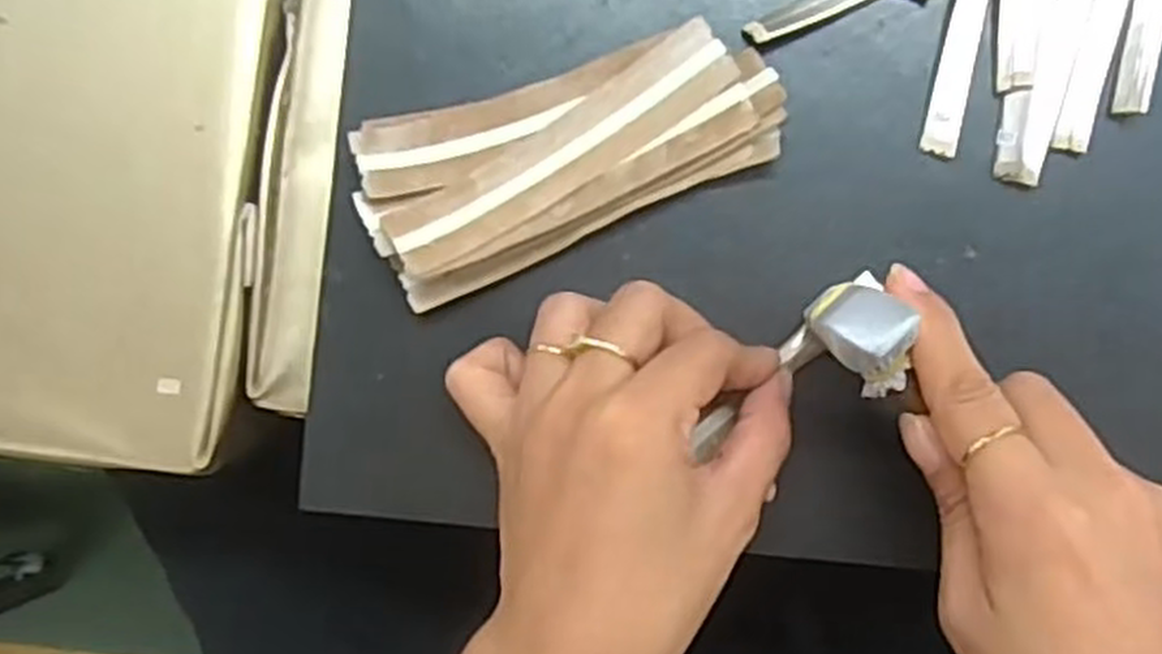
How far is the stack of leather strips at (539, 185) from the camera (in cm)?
31.6
